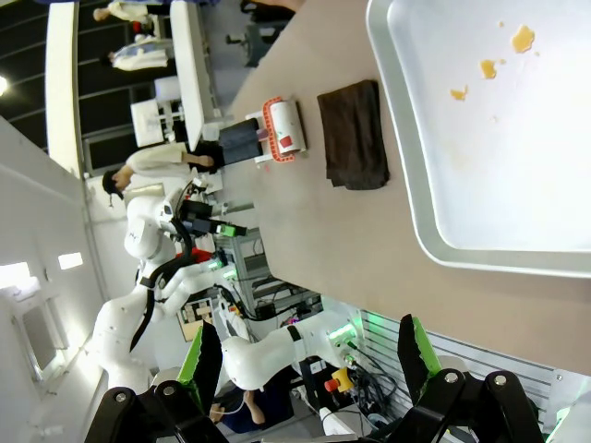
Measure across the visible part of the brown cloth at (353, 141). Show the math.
Physical span ≈ 16.4 cm
Endpoints: (346, 87), (360, 190)
Apparent span = √((360 − 346)² + (190 − 87)²) = 104 px
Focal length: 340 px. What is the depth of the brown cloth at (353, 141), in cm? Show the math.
Depth = focal length × physical span ÷ apparent span = 340 × 16.4 ÷ 104 = 53.6 cm
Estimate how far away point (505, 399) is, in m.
0.075
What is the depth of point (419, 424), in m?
0.075
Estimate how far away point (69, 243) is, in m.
3.889
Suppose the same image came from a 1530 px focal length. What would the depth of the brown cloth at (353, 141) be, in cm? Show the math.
Depth = focal length × physical span ÷ apparent span = 1530 × 16.4 ÷ 104 = 241.3 cm
